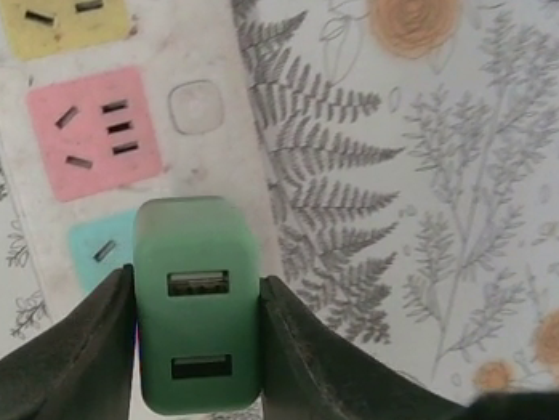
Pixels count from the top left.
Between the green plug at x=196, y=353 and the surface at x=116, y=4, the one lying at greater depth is the surface at x=116, y=4.
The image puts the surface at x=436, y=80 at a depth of two hundred fifty-seven millimetres.
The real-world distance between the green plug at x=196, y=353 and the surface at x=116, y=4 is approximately one hundred three millimetres.
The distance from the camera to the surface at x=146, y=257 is one hundred twenty-four millimetres.
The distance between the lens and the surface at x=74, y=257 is one hundred eighty-five millimetres.
